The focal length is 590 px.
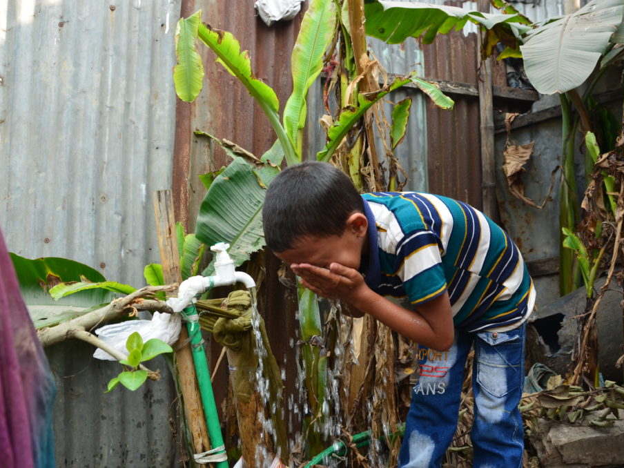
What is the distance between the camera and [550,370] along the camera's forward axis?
138 inches

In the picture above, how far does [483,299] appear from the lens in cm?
196

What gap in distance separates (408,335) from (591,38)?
2392mm

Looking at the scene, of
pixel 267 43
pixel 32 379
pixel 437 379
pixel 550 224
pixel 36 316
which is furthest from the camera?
pixel 550 224

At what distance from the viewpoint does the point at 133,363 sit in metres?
1.88

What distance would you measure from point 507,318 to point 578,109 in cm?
241

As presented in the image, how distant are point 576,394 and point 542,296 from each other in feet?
5.39

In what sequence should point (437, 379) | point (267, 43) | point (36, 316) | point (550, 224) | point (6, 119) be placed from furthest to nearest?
point (550, 224) → point (267, 43) → point (6, 119) → point (36, 316) → point (437, 379)

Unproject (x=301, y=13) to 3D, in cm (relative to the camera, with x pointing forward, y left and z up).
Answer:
(375, 6, 139)

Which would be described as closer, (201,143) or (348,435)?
(348,435)

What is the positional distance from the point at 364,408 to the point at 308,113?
1.80 m

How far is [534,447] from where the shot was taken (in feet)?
9.10

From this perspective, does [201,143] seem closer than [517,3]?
Yes

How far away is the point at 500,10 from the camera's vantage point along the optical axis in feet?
14.4

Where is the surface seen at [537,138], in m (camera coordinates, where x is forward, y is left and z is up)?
(4.44, -1.68, 0.71)

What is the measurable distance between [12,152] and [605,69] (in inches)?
138

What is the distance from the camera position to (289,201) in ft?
5.18

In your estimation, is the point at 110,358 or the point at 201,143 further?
the point at 201,143

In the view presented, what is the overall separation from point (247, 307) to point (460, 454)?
1283 millimetres

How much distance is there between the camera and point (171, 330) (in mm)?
2288

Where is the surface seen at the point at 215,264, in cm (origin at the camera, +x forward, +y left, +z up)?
(243, 40, -13)

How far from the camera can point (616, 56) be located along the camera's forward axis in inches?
141

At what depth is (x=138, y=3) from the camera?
10.9 feet
